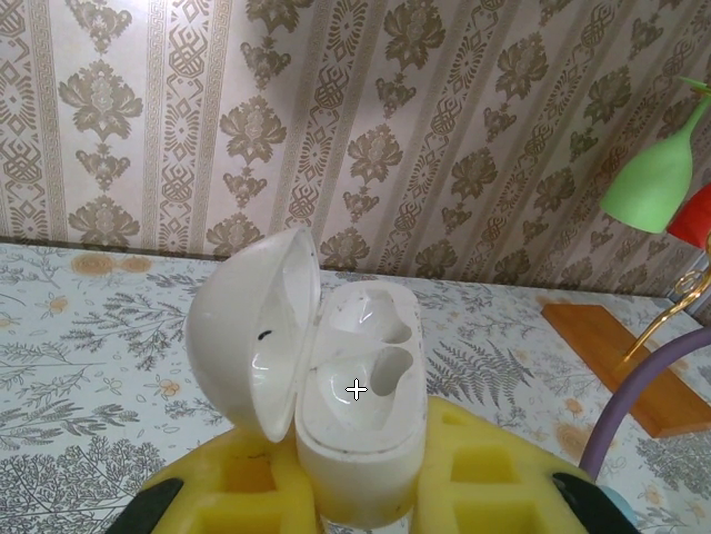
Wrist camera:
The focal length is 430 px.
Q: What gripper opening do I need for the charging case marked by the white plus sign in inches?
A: 1.7
